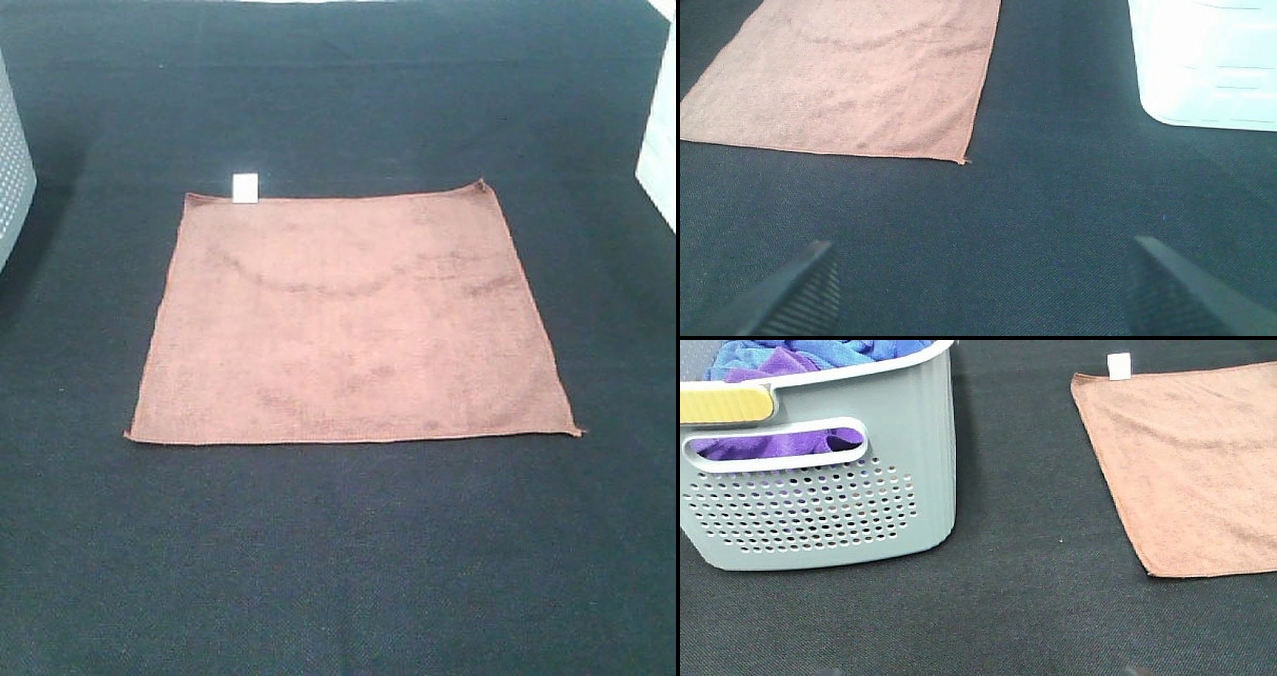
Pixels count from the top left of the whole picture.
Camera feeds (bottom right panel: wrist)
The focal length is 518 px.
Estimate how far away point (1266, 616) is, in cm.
42.7
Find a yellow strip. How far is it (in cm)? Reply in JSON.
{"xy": [707, 405], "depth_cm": 32.1}
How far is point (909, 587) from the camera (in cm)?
45.2
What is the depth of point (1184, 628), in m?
0.421
